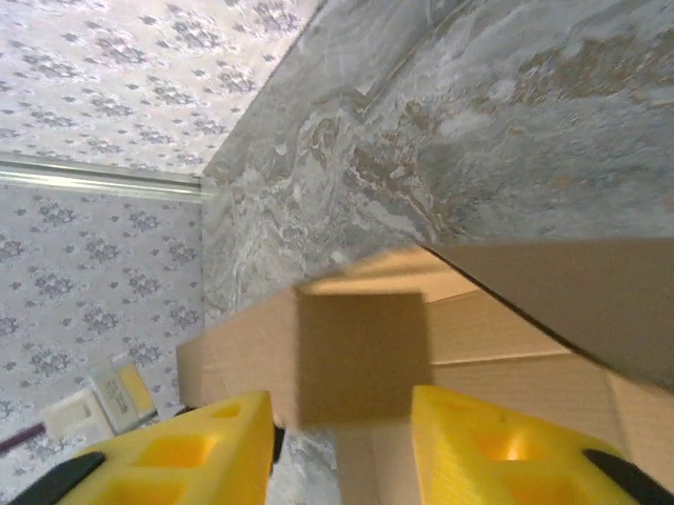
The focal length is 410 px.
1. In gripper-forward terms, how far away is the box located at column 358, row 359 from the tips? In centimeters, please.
1.8 cm
